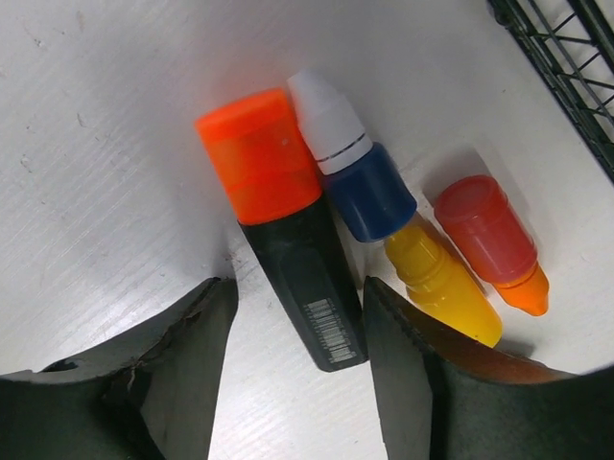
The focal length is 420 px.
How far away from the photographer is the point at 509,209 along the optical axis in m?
0.128

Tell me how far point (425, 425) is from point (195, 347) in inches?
2.13

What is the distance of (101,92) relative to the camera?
116mm

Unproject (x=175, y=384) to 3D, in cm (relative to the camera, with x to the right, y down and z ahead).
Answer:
(-2.7, 3.1, 8.3)

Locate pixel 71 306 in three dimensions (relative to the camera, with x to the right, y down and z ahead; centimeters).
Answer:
(-8.6, 2.8, 15.0)

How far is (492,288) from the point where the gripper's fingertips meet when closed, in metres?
0.076

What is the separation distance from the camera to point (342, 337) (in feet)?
0.465

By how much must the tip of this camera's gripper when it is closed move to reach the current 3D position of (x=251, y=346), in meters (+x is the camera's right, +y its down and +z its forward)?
(-0.018, 0.027, 0.017)

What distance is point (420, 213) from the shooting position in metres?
0.141

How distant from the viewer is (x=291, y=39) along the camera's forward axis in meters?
0.114

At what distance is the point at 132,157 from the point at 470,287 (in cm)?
11.8

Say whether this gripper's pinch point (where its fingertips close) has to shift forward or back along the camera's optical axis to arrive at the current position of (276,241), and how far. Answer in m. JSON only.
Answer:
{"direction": "back", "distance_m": 0.026}

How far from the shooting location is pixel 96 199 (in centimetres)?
13.1

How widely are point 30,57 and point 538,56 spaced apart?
5.45 inches

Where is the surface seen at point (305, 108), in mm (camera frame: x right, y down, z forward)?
(0, -33, 115)

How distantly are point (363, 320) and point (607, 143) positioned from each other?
0.094 meters

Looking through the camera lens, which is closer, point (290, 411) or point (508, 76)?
point (508, 76)

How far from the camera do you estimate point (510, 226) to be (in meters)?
0.127

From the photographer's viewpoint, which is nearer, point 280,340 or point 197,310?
point 197,310

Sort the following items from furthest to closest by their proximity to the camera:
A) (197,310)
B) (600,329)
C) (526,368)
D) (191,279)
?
(600,329), (191,279), (197,310), (526,368)

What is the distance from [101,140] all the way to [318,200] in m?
0.067

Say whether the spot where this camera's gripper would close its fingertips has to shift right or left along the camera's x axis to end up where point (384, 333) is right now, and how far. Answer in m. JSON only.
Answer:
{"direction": "right", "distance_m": 0.024}

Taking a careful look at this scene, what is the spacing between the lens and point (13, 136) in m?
0.120

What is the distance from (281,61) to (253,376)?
0.405 feet

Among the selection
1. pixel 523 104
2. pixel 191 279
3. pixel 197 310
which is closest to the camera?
pixel 197 310

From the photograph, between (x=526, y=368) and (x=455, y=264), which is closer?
(x=526, y=368)

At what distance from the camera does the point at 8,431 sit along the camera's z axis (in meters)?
0.041
